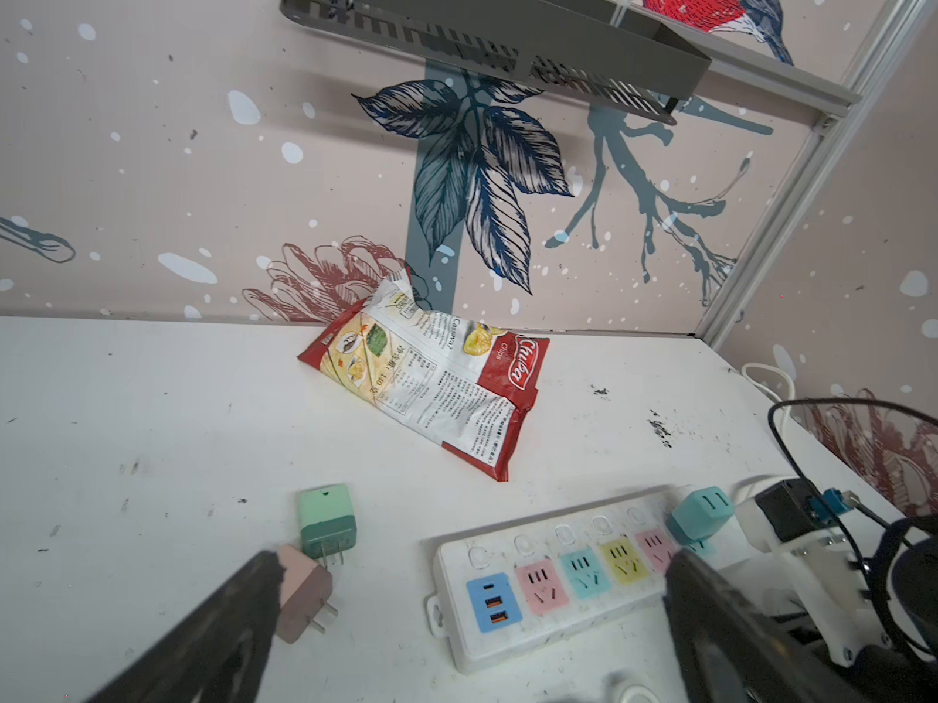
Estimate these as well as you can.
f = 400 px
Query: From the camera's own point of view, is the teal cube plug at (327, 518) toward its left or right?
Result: left
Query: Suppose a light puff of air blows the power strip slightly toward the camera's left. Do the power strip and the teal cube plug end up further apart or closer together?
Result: closer together
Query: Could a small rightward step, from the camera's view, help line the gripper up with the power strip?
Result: yes
